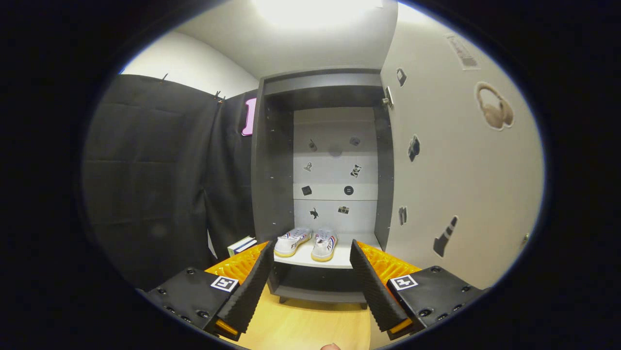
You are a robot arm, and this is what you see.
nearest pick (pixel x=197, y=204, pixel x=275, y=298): Pixel x=275, y=298.
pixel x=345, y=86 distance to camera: 36.3 centimetres.
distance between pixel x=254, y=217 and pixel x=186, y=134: 90.4 centimetres.
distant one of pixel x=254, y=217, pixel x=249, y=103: Pixel x=249, y=103.
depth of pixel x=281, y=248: 39.2 centimetres.
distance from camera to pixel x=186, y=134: 73.9 centimetres.
